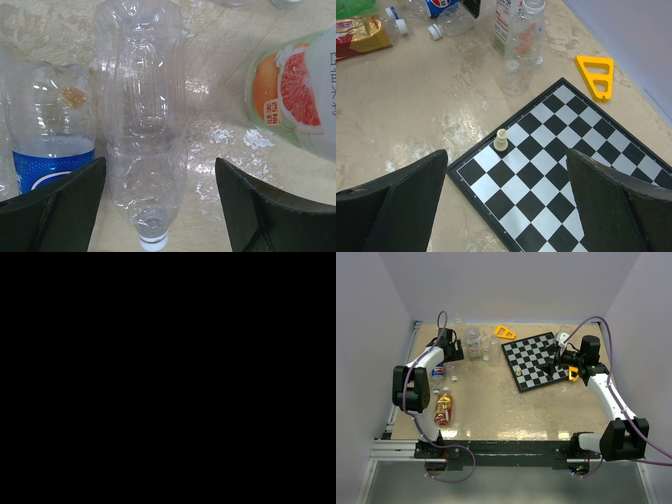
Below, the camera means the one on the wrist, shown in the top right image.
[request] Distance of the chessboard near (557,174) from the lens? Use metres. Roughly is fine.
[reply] It's roughly 0.36 metres from the lens.
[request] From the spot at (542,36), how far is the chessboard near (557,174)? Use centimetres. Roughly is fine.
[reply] approx 23 centimetres
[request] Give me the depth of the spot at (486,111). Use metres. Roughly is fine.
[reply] I'd say 0.43 metres.
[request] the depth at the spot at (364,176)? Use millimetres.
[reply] It's 351 millimetres away.
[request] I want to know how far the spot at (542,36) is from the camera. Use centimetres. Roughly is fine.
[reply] Roughly 34 centimetres.
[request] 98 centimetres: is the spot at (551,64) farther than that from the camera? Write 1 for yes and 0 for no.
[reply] 0
